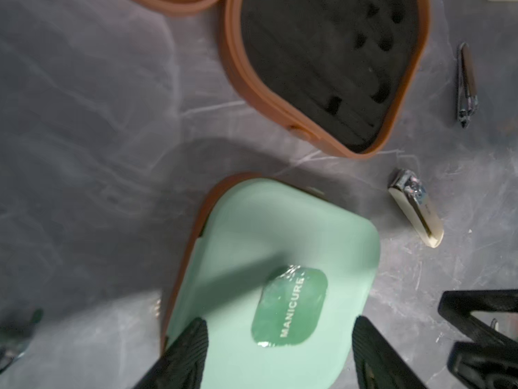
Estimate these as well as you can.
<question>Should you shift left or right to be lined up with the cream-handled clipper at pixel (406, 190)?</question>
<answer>right</answer>
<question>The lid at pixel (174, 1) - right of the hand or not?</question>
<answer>no</answer>
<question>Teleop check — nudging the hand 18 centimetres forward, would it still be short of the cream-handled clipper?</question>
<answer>no</answer>
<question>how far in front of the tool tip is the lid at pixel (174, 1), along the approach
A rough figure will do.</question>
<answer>5 centimetres</answer>
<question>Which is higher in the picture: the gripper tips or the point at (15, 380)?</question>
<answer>the gripper tips</answer>
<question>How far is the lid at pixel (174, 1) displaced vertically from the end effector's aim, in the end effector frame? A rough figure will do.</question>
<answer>up by 11 centimetres</answer>
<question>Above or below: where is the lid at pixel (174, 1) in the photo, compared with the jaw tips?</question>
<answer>above</answer>
